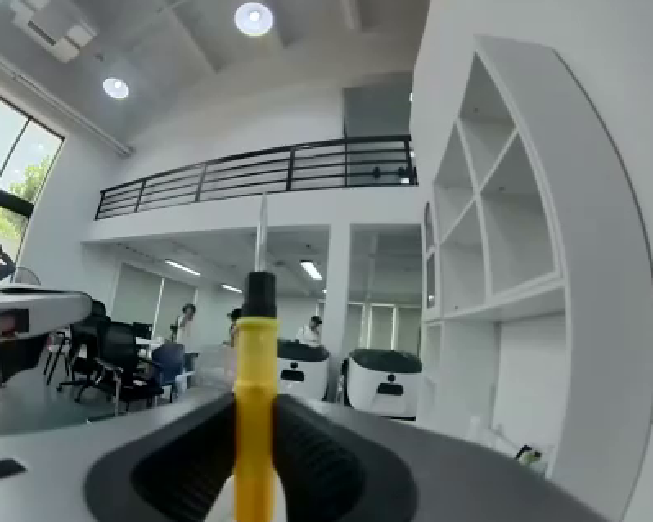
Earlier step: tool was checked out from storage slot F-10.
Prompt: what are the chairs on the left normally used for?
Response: sitting on

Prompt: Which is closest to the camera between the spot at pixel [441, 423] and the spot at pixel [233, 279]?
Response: the spot at pixel [441, 423]

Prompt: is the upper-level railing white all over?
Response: no, it's black

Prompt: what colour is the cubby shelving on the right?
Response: white

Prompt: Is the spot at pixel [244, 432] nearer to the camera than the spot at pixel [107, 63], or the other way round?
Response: the spot at pixel [244, 432]

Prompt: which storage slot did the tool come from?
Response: F-10

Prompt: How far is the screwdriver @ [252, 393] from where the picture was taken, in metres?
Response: 0.09 meters

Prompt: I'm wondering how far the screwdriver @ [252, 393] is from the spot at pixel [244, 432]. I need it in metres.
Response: 0.02 meters

